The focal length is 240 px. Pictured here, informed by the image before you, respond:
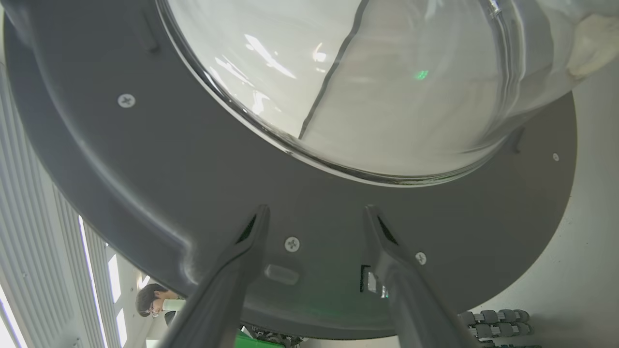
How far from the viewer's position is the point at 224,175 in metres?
0.125

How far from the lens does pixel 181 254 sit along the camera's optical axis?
10.7cm

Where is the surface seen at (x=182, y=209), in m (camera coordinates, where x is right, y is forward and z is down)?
(-0.061, 0.115, 0.017)

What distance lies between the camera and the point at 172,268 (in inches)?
4.10

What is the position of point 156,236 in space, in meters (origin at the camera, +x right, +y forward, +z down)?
(-0.069, 0.107, 0.028)

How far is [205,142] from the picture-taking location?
12.9 centimetres

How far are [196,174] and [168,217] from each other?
2.5 cm

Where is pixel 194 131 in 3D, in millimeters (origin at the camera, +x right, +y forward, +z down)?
(-62, 130, -23)

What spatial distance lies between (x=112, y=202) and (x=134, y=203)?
1.1 cm

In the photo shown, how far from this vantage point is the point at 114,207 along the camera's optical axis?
0.365ft

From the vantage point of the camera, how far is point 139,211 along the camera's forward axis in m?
0.112

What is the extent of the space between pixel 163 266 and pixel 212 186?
4.1 centimetres

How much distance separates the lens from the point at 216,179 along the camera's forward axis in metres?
0.124

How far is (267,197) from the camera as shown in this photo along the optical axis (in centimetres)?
13.1

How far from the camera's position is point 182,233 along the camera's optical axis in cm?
11.1
